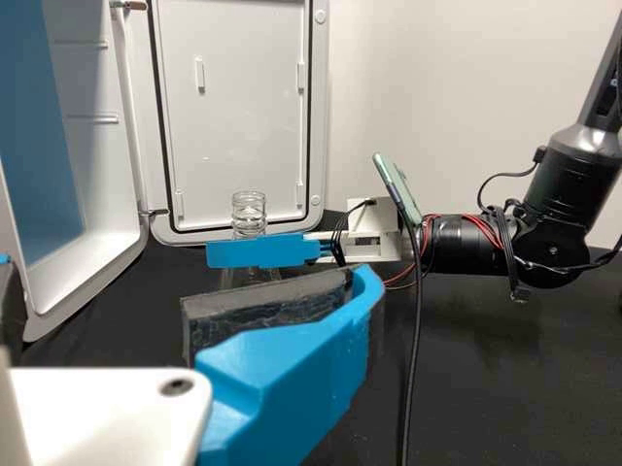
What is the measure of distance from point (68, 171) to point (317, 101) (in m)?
0.353

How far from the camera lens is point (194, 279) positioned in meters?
0.554

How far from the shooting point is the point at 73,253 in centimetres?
54.9

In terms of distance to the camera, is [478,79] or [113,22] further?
[478,79]

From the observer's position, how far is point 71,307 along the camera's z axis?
463 millimetres

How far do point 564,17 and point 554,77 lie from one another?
77mm

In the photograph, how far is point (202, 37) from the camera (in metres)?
0.561

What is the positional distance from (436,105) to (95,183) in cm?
51.7

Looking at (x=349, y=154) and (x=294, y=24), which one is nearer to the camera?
(x=294, y=24)

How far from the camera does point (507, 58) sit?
2.111ft

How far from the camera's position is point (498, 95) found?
2.179ft

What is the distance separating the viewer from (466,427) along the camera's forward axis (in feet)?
1.118

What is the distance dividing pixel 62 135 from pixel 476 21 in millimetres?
588

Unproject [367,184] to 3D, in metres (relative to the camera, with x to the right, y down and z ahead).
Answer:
(0.104, -0.088, 0.767)

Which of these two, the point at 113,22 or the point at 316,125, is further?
the point at 316,125

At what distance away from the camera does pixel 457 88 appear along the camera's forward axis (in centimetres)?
67.6

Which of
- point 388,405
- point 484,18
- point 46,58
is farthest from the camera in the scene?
point 484,18

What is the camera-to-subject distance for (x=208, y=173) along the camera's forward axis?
0.624 metres

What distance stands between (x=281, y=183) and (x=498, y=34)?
379mm

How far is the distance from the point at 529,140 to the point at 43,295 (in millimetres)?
682

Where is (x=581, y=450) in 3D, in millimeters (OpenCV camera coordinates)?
(201, 159, 325)

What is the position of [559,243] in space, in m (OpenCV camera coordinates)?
(0.218, 0.007, 0.382)

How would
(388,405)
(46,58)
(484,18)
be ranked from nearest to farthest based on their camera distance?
(388,405) → (46,58) → (484,18)
